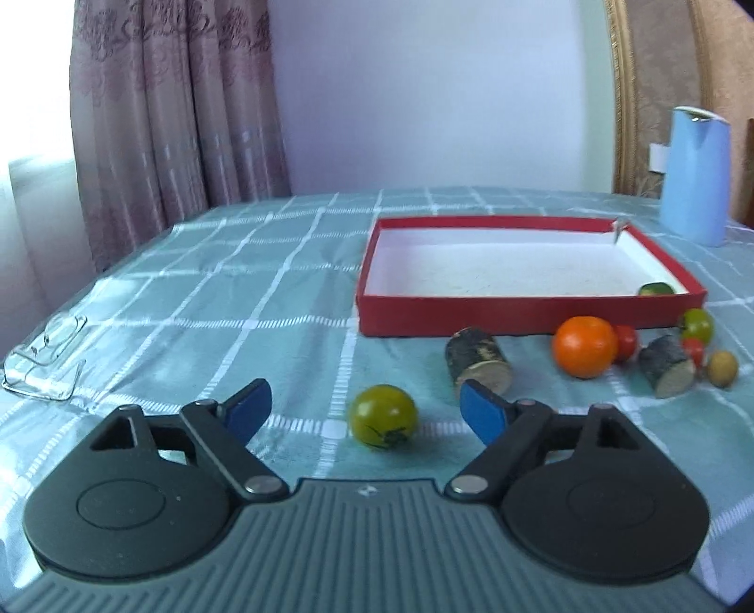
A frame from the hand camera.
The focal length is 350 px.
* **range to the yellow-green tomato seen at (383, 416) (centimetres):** 15
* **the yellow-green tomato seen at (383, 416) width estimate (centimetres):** 3
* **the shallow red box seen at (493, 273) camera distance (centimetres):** 32
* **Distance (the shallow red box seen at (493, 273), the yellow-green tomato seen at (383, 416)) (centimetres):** 21
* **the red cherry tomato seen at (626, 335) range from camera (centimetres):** 19
